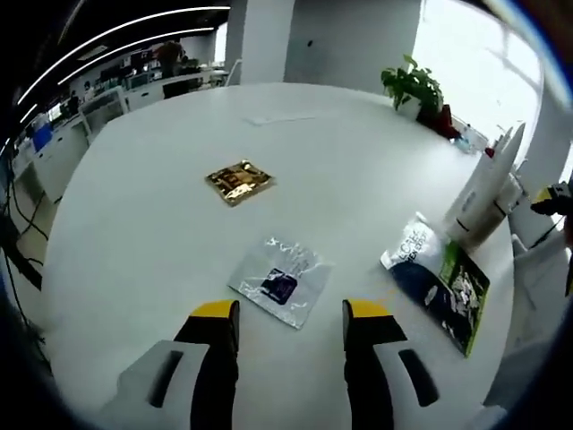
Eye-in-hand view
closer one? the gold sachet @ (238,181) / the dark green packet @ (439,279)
The dark green packet.
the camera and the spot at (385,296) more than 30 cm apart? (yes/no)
No.
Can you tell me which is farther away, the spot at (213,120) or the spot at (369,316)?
The spot at (213,120).
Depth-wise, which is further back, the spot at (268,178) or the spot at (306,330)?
The spot at (268,178).
